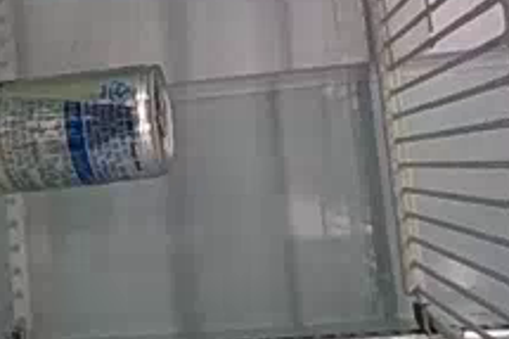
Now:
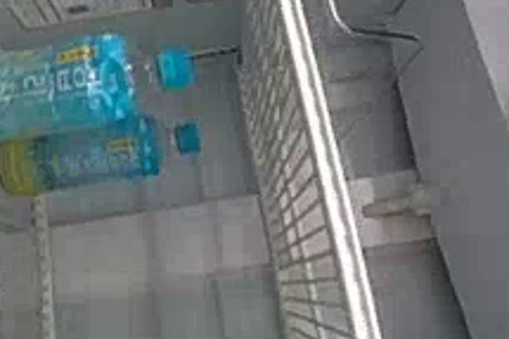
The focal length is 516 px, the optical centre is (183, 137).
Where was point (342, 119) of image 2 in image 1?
out of view
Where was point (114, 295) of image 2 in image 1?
hidden
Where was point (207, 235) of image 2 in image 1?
[266, 12]
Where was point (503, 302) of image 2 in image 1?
out of view
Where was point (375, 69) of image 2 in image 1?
out of view
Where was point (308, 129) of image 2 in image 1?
out of view
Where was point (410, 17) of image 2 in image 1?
out of view
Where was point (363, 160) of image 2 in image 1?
out of view
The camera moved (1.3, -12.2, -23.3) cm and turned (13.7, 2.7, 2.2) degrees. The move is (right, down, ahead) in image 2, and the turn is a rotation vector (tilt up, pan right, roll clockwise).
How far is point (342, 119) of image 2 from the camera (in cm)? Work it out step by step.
Match in image 1: out of view, so can't triangulate
Depth by eye ≈ 66.5 cm
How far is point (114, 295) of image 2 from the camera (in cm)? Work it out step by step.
Match in image 1: hidden, so can't triangulate
Depth by eye ≈ 62.3 cm
